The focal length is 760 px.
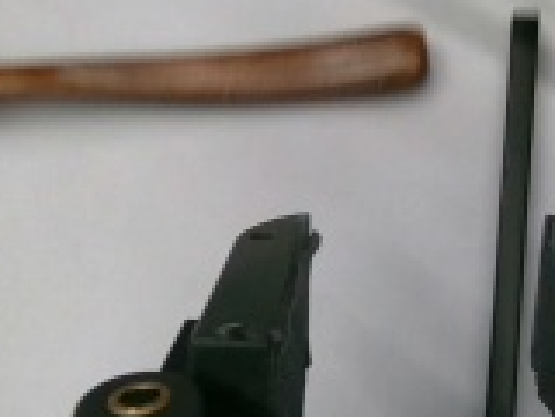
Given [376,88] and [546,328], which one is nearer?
[546,328]

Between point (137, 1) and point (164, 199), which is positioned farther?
point (137, 1)

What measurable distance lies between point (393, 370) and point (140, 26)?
105 mm

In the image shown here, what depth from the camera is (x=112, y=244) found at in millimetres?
161

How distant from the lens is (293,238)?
0.092 metres

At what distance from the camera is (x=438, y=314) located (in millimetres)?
139

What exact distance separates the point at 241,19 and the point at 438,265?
0.259ft

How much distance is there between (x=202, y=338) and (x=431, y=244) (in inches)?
3.24

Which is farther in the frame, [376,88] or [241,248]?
[376,88]

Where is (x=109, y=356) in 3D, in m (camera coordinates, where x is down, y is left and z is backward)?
(0.029, 0.032, -0.149)

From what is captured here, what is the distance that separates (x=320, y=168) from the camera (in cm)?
15.9

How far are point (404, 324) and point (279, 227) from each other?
53 mm

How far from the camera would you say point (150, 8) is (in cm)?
19.0

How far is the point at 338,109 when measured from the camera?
0.165m

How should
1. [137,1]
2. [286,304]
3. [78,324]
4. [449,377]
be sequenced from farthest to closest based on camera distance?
[137,1] → [78,324] → [449,377] → [286,304]

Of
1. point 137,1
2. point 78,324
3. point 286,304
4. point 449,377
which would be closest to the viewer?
point 286,304

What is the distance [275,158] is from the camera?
16.2 cm

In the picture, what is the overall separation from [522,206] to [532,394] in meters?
0.037

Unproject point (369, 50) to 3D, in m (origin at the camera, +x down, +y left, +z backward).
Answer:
(-0.034, -0.020, -0.164)

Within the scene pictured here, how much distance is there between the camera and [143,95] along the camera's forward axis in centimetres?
17.1

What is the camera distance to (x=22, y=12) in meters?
0.198

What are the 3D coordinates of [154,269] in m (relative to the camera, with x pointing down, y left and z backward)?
(0.012, 0.024, -0.156)
